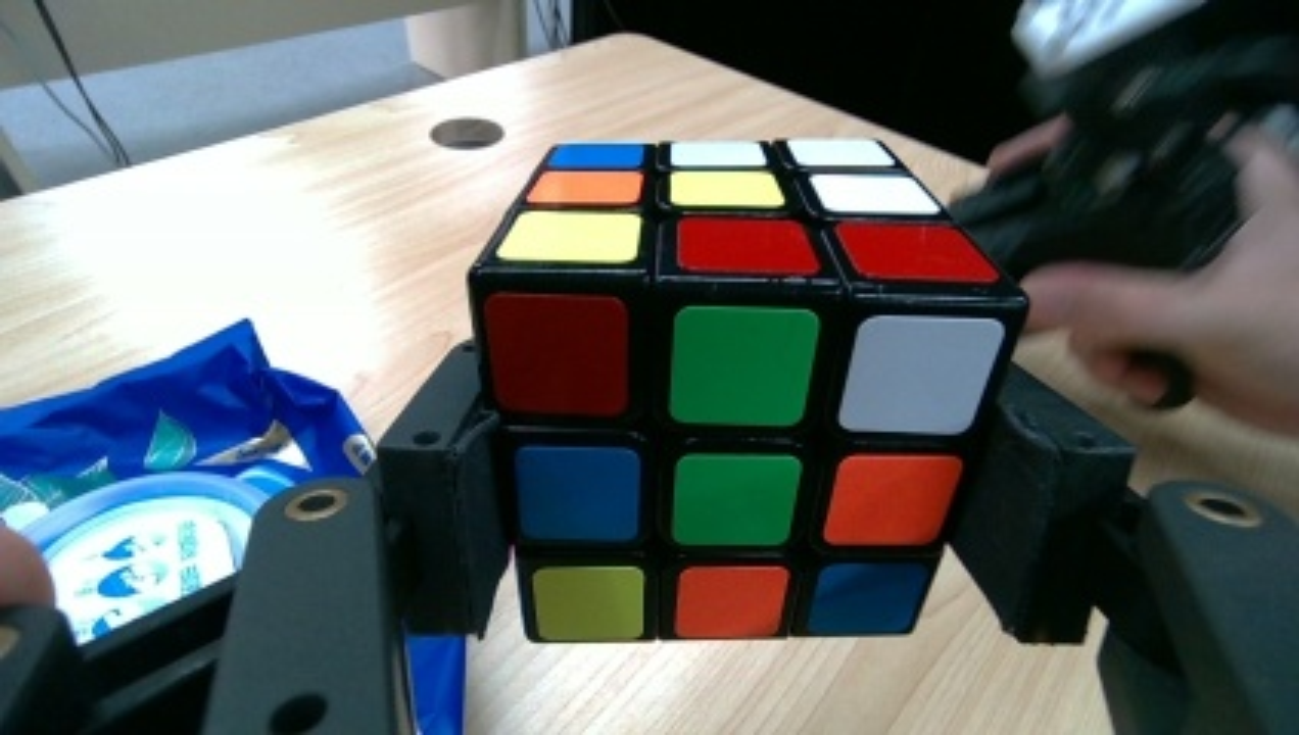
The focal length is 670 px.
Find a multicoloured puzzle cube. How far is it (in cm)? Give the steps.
Pixel: (746, 313)
Edges: (484, 393), (996, 383)
Span in the image = √((996 - 484)² + (393 - 383)²) = 512 px
Physical span ≈ 6.0 cm
Distance from the camera = focal length · physical span / span in the image = 670 · 6.0 / 512 = 7.9 cm
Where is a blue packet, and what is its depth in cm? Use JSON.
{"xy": [231, 439], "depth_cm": 23.4}
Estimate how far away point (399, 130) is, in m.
0.451
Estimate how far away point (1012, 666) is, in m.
0.213
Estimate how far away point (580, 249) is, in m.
0.076
